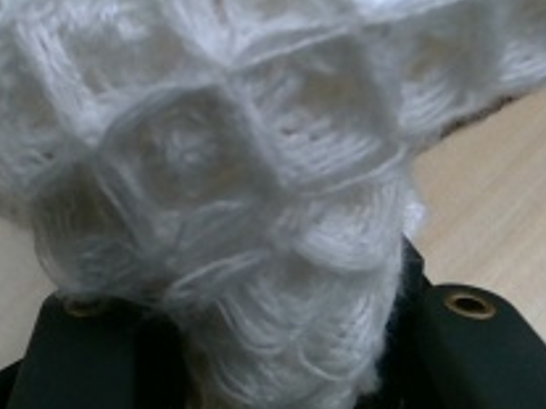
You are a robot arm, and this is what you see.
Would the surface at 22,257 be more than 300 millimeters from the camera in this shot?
No.
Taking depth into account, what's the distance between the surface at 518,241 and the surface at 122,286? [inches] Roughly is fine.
Around 6 inches.
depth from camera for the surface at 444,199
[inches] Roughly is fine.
Around 8 inches.
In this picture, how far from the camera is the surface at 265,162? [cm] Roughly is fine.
Around 6 centimeters.
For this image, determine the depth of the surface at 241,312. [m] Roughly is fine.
Around 0.07 meters.
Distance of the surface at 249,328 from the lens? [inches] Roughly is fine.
Around 3 inches.
